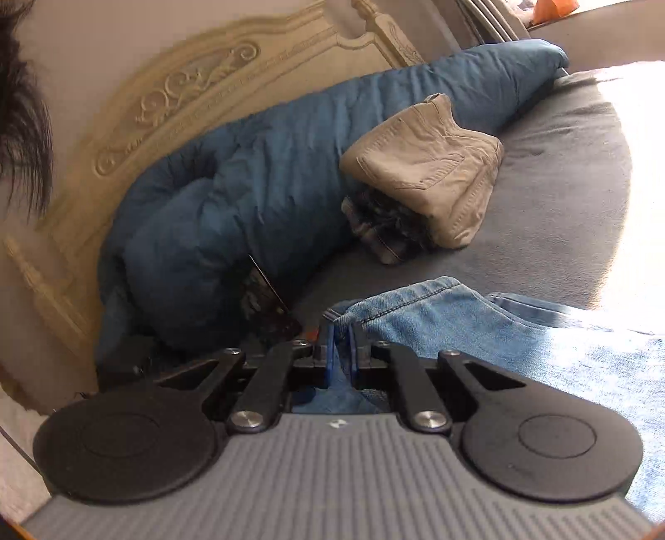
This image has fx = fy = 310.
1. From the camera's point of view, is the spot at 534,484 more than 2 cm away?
Yes.
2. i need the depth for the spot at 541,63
48.4 cm.
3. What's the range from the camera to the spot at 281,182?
52.2 cm.
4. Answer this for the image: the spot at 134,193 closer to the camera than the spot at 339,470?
No.
